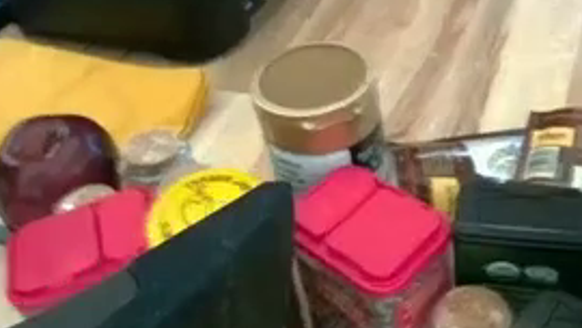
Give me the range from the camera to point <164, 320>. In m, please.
0.067 m.
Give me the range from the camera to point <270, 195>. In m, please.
0.100 m.
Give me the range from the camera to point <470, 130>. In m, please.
0.439 m.
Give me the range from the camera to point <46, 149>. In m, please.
0.386 m.
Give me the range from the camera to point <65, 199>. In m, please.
0.372 m.
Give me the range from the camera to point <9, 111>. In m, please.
0.532 m.
